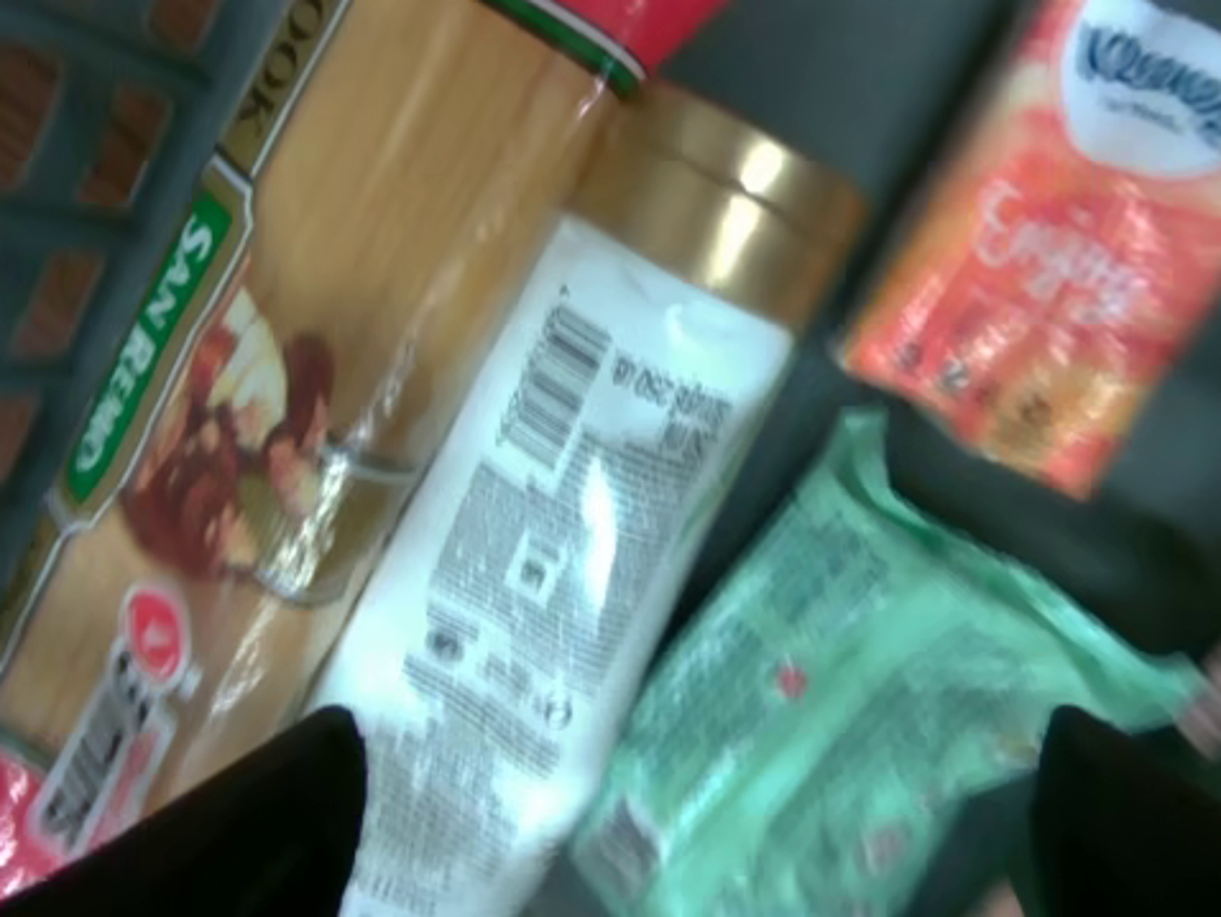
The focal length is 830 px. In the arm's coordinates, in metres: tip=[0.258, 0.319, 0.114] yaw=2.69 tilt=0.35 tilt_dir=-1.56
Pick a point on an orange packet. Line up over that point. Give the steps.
Orange packet: at (1150, 134)
Where the gripper would land: (736, 580)
Offset right in the image: about 0.066 m
Offset up in the image: about 0.080 m
Image right, in the arm's axes = (cos(yaw), sin(yaw)) = (cos(2.69), sin(2.69)) = (-0.900, 0.436)
Image up, in the arm's axes = (-sin(yaw), cos(yaw)) = (-0.436, -0.900)
Move = offset right * image right + offset up * image up = 0.066 * (-0.900, 0.436) + 0.080 * (-0.436, -0.900) = (-0.094, -0.043) m
Goal = tip + move = (0.258, 0.319) + (-0.094, -0.043) = (0.164, 0.276) m
Length of the move = sqrt((-0.094)^2 + (-0.043)^2) = 0.103 m
Lined up before the move (within 0.02 m)? 0.103 >= 0.02, so no
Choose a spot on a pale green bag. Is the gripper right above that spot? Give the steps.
Pale green bag: at (877, 662)
Where the gripper would land: (736, 580)
Offset right in the image: about 0.026 m
Offset up in the image: about -0.013 m
Image right, in the arm's axes = (cos(yaw), sin(yaw)) = (cos(2.69), sin(2.69)) = (-0.900, 0.436)
Image up, in the arm's axes = (-sin(yaw), cos(yaw)) = (-0.436, -0.900)
Move = offset right * image right + offset up * image up = 0.026 * (-0.900, 0.436) + (-0.013) * (-0.436, -0.900) = (-0.018, 0.023) m
Goal = tip + move = (0.258, 0.319) + (-0.018, 0.023) = (0.240, 0.342) m
Length of the move = sqrt((-0.018)^2 + 0.023^2) = 0.029 m
Lined up (within 0.02 m)? 0.029 >= 0.02, so no
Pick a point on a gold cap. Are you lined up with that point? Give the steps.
Gold cap: at (742, 215)
Where the gripper would land: (736, 580)
Offset right in the image: about 0.001 m
Offset up in the image: about 0.066 m
Image right, in the arm's axes = (cos(yaw), sin(yaw)) = (cos(2.69), sin(2.69)) = (-0.900, 0.436)
Image up, in the arm's axes = (-sin(yaw), cos(yaw)) = (-0.436, -0.900)
Move = offset right * image right + offset up * image up = 0.001 * (-0.900, 0.436) + 0.066 * (-0.436, -0.900) = (-0.030, -0.059) m
Goal = tip + move = (0.258, 0.319) + (-0.030, -0.059) = (0.228, 0.260) m
Length of the move = sqrt((-0.030)^2 + (-0.059)^2) = 0.066 m
Lined up (within 0.02 m)? 0.066 >= 0.02, so no
